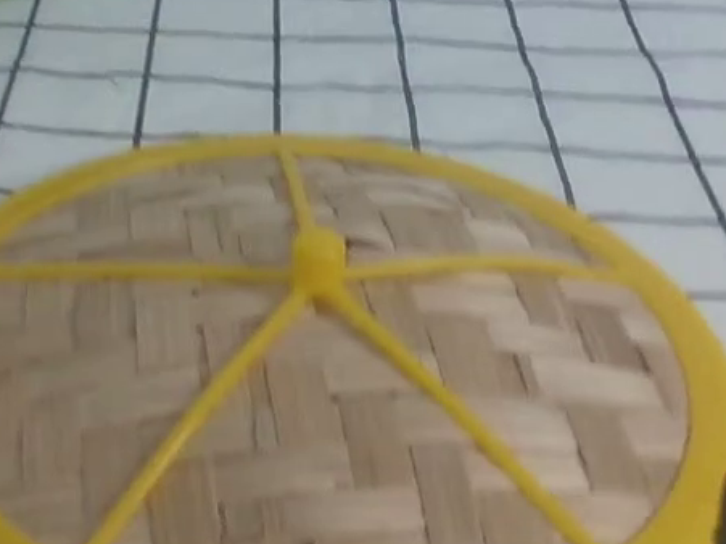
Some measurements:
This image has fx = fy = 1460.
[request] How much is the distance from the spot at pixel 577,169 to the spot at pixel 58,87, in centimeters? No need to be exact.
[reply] 19 cm.
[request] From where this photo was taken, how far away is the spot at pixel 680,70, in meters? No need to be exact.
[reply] 0.58 m.
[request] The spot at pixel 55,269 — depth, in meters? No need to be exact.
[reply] 0.40 m.
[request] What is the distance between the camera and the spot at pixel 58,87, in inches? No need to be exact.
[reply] 21 in.
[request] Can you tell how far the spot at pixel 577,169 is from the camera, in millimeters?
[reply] 508 mm.
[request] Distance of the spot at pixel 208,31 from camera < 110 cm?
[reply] Yes.
